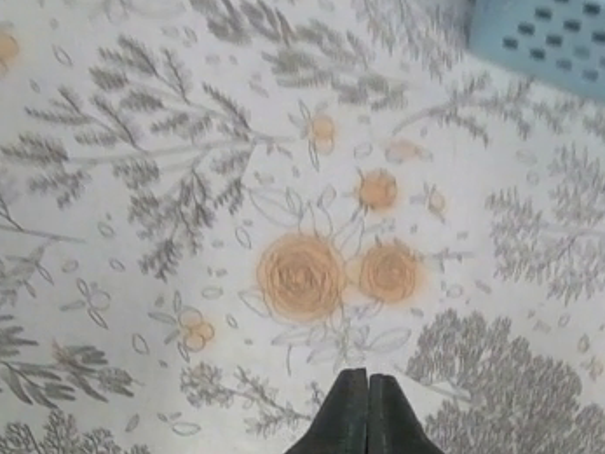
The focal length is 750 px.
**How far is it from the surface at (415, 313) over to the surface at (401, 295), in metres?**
Roughly 0.010 m in a straight line.

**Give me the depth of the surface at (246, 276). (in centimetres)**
About 32.8 cm from the camera.

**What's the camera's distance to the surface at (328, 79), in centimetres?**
Approximately 35.9 cm.

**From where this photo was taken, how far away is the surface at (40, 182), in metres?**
Around 0.319 m.

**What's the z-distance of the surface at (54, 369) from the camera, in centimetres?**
30.2 cm.

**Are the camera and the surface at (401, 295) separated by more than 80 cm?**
no

